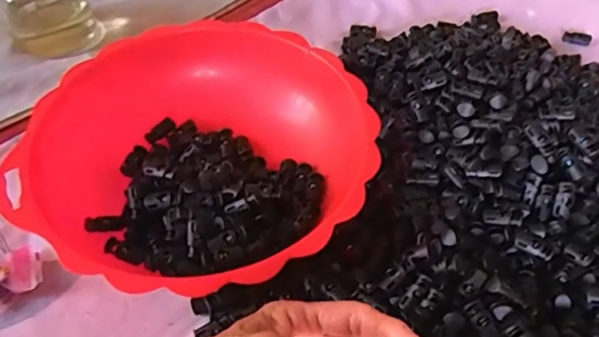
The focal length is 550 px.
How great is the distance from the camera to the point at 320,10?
602 millimetres

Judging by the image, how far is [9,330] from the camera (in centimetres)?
38.0

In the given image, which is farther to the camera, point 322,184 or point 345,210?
point 322,184

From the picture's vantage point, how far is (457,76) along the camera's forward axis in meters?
0.458

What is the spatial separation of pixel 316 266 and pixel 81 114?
0.709 ft

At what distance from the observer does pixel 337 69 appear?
1.432ft

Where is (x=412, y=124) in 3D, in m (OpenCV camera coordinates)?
(0.090, -0.035, 0.437)

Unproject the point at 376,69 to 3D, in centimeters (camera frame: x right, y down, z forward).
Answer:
(6.9, -8.9, 49.3)

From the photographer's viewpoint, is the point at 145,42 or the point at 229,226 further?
the point at 145,42

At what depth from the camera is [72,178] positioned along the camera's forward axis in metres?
0.402

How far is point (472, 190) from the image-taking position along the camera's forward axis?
402 mm

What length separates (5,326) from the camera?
382 millimetres

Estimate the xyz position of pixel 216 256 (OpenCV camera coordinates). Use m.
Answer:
(-0.054, 0.058, 0.361)

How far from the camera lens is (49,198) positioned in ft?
1.242

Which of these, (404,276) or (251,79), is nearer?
(404,276)

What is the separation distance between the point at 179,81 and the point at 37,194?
0.150 meters

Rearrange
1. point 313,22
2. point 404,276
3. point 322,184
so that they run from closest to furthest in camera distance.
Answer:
1. point 404,276
2. point 322,184
3. point 313,22

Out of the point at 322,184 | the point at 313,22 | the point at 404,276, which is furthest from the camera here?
the point at 313,22

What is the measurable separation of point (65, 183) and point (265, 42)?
18.8 centimetres

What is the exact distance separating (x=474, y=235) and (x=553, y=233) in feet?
0.188

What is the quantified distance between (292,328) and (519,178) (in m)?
0.214

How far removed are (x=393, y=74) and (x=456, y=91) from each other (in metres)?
0.058

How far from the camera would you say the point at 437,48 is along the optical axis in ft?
1.614
